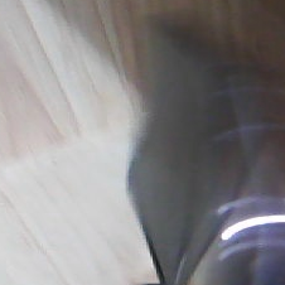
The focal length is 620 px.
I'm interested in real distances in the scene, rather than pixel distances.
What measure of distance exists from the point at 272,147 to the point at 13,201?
12.0 centimetres

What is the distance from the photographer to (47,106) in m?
0.31

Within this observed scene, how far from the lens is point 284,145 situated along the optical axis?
27.4 centimetres

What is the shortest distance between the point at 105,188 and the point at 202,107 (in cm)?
7.8

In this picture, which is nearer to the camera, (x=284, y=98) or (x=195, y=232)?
(x=195, y=232)

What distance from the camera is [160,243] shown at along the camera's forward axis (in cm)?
22.6

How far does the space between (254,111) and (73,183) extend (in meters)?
0.09

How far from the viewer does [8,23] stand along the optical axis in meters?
0.29

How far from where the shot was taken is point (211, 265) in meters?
0.11

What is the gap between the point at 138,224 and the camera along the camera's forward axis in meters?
0.25

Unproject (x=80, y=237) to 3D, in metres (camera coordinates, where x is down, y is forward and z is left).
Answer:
(0.038, 0.250, 0.025)

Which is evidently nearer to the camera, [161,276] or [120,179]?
[161,276]

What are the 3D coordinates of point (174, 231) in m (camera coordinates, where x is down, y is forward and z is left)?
(0.030, 0.211, -0.011)

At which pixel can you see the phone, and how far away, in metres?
(184, 160), 0.221 metres

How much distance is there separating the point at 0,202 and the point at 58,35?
84 mm

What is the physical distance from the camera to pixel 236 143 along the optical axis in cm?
18.1

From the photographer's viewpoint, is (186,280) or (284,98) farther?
(284,98)

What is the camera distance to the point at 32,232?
26.1 cm
